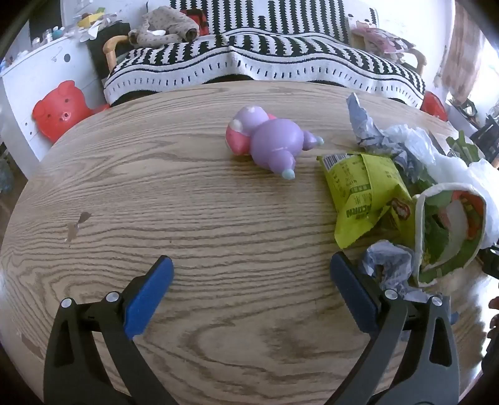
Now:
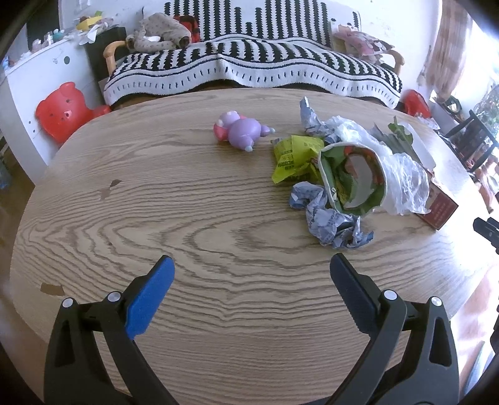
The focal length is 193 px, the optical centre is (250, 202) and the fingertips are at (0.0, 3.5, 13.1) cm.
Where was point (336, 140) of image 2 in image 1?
[409, 163]
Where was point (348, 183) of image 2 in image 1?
[438, 239]
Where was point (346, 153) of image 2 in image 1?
[453, 199]
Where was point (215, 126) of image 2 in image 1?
[228, 130]
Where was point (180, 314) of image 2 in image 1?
out of view
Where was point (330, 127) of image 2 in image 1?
[395, 140]
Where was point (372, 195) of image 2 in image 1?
[458, 253]
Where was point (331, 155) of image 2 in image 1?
[434, 203]
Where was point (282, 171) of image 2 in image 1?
[350, 224]
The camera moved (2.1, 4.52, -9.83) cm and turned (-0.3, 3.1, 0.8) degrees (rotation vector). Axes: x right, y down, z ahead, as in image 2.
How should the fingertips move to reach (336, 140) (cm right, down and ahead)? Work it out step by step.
In image 1: (409, 163)
Lens distortion: too large to triangulate
Estimated depth: about 24.2 cm
Right of the camera: about 12.2 cm
Down from the camera: about -8.8 cm
Offset = (right, down, depth) - fingertips = (12.2, -8.8, 24.2) - (0.0, 3.5, 13.1) = (12.2, -12.3, 11.1) cm
If I closed now, would that point be between the fingertips? no
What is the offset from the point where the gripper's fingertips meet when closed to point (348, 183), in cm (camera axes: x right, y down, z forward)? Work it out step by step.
In image 1: (438, 239)
Lens distortion: too large to triangulate
Estimated depth: about 18.6 cm
Right of the camera: about 10.4 cm
Down from the camera: about -2.1 cm
Offset = (right, down, depth) - fingertips = (10.4, -2.1, 18.6) - (0.0, 3.5, 13.1) = (10.4, -5.6, 5.5) cm
If I closed now, would that point be between the fingertips? no
